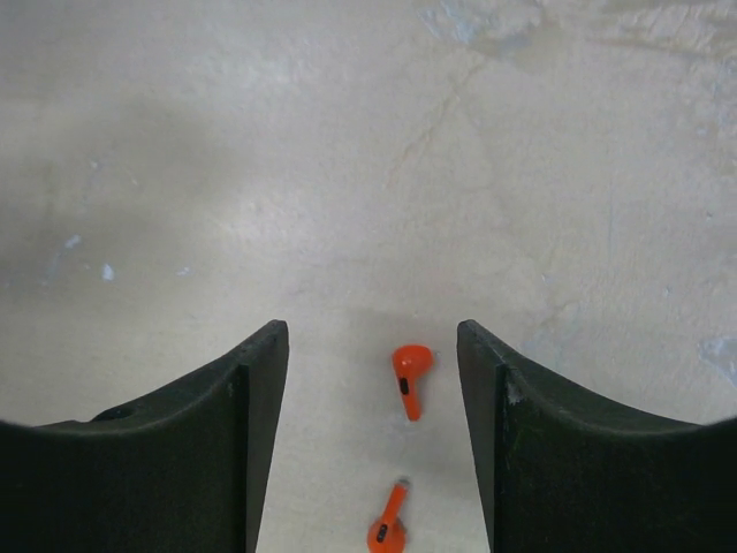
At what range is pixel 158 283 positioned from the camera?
7.98 inches

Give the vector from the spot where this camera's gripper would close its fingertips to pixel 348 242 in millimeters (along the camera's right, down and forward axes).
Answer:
(-10, -33, 40)

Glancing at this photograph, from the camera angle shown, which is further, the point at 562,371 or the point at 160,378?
the point at 160,378

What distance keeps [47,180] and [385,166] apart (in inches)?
6.12

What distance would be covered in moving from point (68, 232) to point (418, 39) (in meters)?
0.177

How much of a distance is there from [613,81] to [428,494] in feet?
0.604

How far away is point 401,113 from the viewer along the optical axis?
7.18 inches

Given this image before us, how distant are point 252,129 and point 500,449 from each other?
0.158 metres

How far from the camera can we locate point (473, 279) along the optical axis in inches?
7.28

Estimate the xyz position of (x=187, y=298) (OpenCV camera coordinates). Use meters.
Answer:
(-0.085, 0.007, 0.202)

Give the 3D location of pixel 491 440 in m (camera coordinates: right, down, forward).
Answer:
(0.027, 0.037, 0.106)

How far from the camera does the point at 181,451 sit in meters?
0.067

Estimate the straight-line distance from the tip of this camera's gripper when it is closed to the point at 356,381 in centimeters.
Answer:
5.3

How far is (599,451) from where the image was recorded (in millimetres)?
55

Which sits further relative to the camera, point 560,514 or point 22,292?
point 22,292

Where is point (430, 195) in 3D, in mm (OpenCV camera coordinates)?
(22, -35, 184)

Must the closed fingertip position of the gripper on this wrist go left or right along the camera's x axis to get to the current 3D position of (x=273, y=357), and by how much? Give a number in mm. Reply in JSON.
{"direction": "left", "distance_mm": 27}

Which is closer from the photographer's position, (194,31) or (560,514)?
(560,514)

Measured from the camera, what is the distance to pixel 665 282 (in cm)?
17.6

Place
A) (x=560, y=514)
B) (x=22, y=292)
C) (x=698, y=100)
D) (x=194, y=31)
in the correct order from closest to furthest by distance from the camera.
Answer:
(x=560, y=514), (x=698, y=100), (x=194, y=31), (x=22, y=292)

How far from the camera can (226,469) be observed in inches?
3.41

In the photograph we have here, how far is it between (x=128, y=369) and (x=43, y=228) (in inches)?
3.00

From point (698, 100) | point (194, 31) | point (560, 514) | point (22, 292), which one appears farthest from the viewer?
point (22, 292)

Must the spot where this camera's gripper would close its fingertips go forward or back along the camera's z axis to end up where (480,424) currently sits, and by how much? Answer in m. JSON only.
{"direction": "back", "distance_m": 0.034}

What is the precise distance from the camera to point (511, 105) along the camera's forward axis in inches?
6.96

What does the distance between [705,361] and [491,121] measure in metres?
0.127

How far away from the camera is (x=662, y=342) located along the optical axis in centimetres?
17.8
